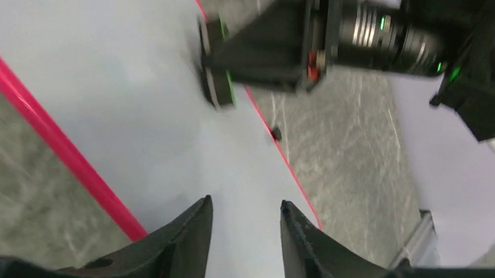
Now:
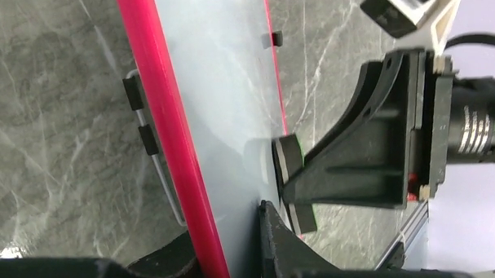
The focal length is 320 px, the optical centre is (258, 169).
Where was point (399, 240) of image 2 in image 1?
[405, 257]
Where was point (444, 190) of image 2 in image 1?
[445, 202]
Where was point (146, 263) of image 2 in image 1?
on the gripper
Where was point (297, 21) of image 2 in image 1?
hidden
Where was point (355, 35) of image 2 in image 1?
hidden
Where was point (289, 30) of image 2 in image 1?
hidden
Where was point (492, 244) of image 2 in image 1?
out of view
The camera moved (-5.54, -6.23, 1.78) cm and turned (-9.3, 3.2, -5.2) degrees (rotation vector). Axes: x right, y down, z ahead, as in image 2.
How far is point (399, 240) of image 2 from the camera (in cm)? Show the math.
Same point in image 1: (405, 257)
Lens distortion: small
Corrected for the turn = (405, 257) rotated by (9.3, -3.2, 5.2) degrees = (374, 213)
Shift in y = 213 − 240 = -27 px
Pixels from centre = 213 − 169 = 44 px
Depth = (focal length × move down − pixels from centre × move ahead) / shift = (320 × (-6.23) − 44 × 1.78) / (-27) = (-1993.6 − 78.32) / (-27) = -2071.92 / (-27) = 76.7 cm
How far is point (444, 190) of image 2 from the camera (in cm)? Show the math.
Same point in image 1: (445, 202)
Lens distortion: small
Corrected for the turn = (445, 202) rotated by (9.3, -3.2, 5.2) degrees = (419, 165)
Shift in x = 419 − 444 = -25 px
Pixels from centre = 419 − 258 = 161 px
Depth = (focal length × move right − pixels from centre × move ahead) / shift = (320 × (-5.54) − 161 × 1.78) / (-25) = (-1772.8 − 286.58) / (-25) = -2059.38 / (-25) = 82.4 cm
